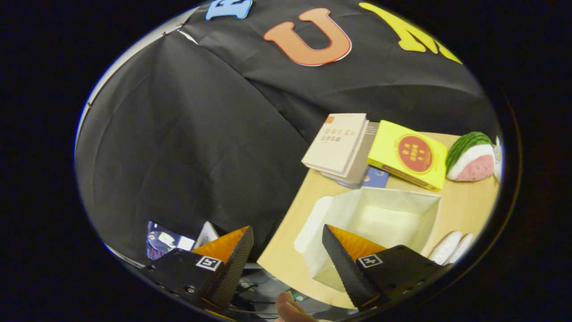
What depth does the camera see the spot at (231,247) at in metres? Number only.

0.089

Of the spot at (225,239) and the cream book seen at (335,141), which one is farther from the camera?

cream book seen at (335,141)

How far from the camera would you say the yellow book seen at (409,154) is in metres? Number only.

0.309

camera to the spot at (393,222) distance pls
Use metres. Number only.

0.288

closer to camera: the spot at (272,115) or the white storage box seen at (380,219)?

white storage box seen at (380,219)

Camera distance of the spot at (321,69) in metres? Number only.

0.445

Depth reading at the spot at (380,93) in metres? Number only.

0.415

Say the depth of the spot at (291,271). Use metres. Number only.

0.372

